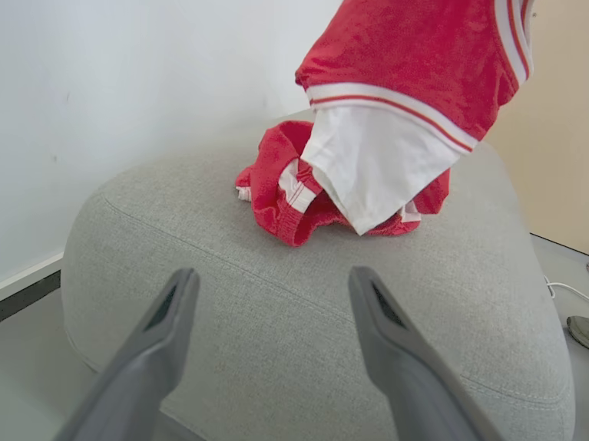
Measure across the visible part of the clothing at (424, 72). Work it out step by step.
Real size ~ 14.6 cm
Opposite edges: (339, 9), (492, 123)
Size in the image = sqrt((492 - 339)**2 + (123 - 9)**2) = 191 px
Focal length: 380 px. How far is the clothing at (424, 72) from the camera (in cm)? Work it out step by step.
Depth = focal length * real size / size in the image = 380 * 14.6 / 191 = 29.0 cm
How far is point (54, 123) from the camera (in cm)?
57.3
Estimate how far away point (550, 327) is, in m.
0.370
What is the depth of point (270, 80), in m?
1.168
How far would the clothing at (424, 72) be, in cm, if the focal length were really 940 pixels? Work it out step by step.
Depth = focal length * real size / size in the image = 940 * 14.6 / 191 = 71.9 cm
